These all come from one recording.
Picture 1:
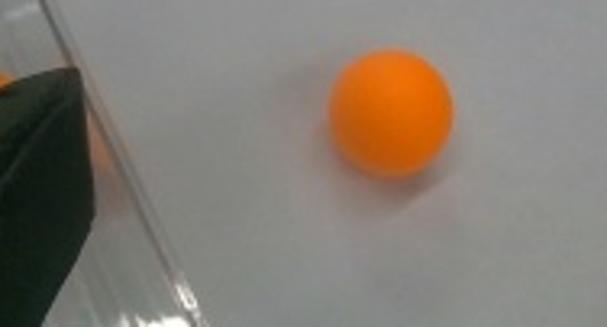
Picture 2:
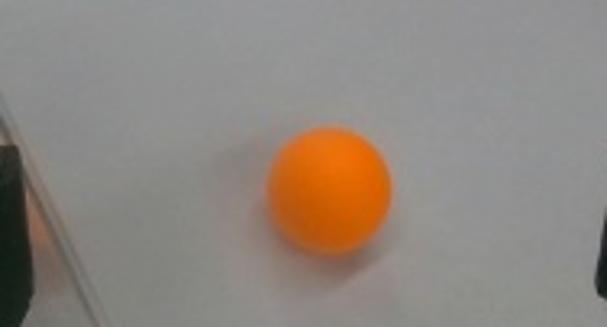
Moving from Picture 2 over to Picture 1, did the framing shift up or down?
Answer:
down
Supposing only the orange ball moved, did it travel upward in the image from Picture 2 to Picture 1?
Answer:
yes
